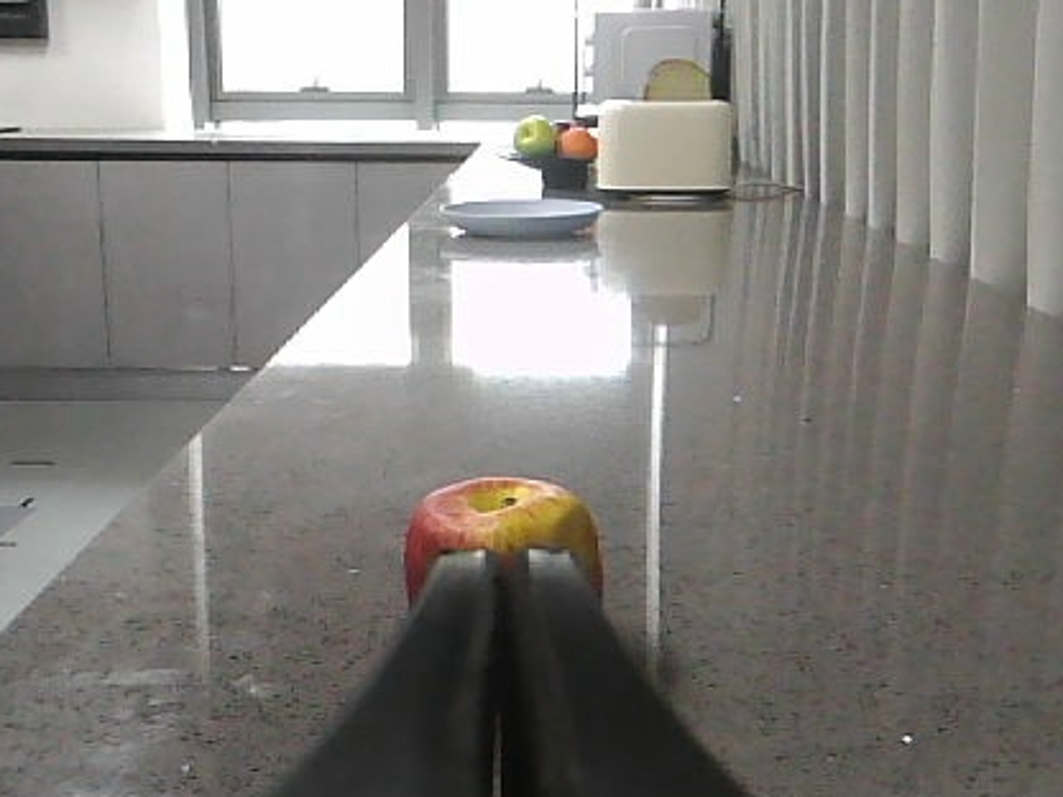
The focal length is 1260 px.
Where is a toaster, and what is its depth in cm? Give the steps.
Pixel: (663, 141)
Edge pixels: (599, 146), (732, 146)
Apparent size = 732 - 599 = 133 px
Real size ~ 22.8 cm
Distance from the camera = focal length * real size / apparent size = 1260 * 22.8 / 133 = 216.0 cm
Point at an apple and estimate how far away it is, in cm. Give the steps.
Pixel: (502, 514)
Edge pixels: (406, 540), (597, 532)
Apparent size = sqrt((597 - 406)**2 + (540 - 532)**2) = 191 px
Real size ~ 6.8 cm
Distance from the camera = focal length * real size / apparent size = 1260 * 6.8 / 191 = 44.9 cm
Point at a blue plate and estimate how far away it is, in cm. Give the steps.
Pixel: (522, 218)
Edge pixels: (451, 220), (596, 220)
Apparent size = 596 - 451 = 145 px
Real size ~ 19.9 cm
Distance from the camera = focal length * real size / apparent size = 1260 * 19.9 / 145 = 172.9 cm
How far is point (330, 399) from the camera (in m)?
0.865
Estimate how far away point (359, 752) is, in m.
0.085
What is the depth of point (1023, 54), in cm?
124.7
